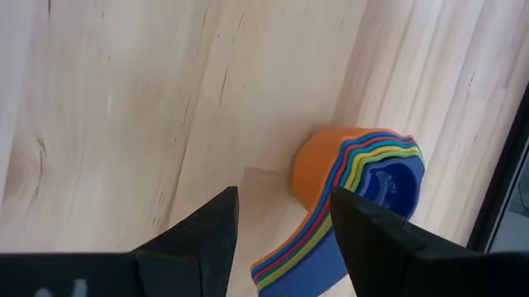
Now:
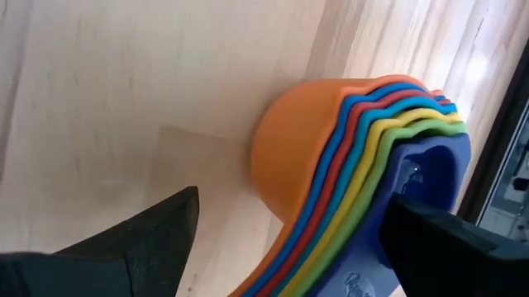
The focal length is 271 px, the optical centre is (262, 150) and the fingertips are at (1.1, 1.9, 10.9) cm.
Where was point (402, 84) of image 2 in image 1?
[379, 133]
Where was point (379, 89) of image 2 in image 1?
[364, 137]
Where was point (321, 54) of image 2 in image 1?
[343, 106]
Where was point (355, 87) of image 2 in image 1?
[350, 136]
